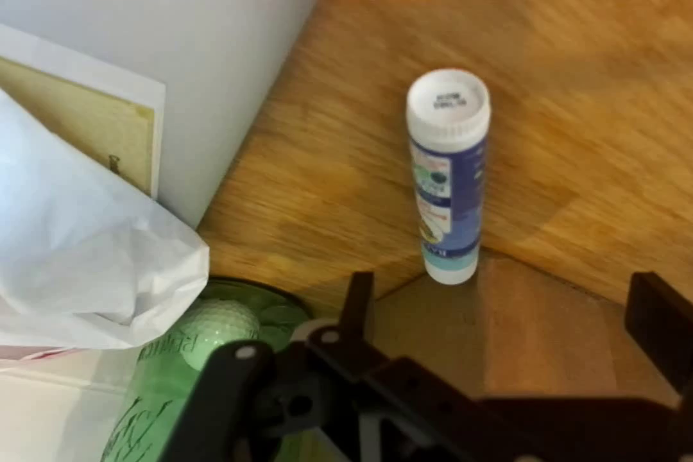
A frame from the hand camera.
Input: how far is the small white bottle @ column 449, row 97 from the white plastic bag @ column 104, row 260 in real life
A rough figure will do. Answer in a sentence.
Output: It comes to 131 millimeters.
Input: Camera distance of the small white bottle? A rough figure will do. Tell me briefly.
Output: Estimated at 113 millimeters.
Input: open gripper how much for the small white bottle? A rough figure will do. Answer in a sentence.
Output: My estimate is 20 millimeters.
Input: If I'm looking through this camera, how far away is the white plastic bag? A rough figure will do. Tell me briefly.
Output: Depth: 162 millimeters.
